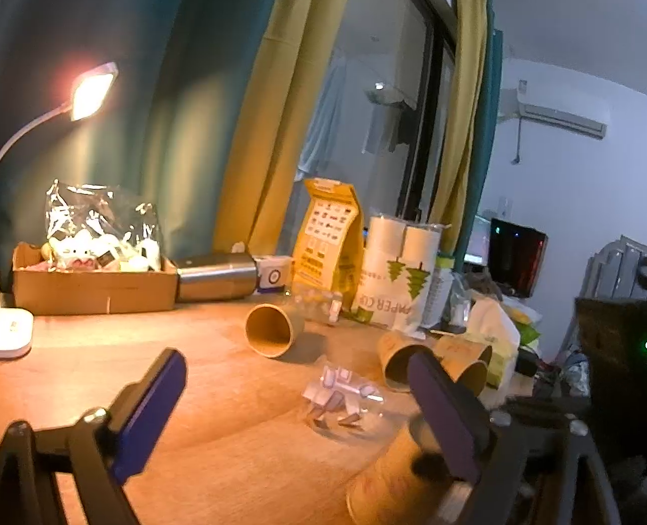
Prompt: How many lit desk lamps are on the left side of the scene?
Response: Just one.

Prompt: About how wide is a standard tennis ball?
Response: A standard tennis ball is about 6.7 centimetres in diameter.

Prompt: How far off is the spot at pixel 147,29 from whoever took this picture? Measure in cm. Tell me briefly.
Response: 35.4 cm.

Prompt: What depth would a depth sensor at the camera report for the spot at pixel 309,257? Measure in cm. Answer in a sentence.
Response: The camera is 67.0 cm from the spot at pixel 309,257.

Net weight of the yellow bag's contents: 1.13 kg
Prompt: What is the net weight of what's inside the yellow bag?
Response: The contents of the yellow bag have a net weight of 1.13 kg.

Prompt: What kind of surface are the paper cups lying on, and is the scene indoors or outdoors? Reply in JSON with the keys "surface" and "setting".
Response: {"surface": "wooden table", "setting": "indoors"}

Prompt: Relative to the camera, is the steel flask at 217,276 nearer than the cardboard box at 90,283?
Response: No

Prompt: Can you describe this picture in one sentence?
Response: Two dark gripper fingers reach over a wooden table scattered with brown paper cups, a clear container of pale pieces, a yellow bag and other household items, with a lit lamp, curtains and a window behind.

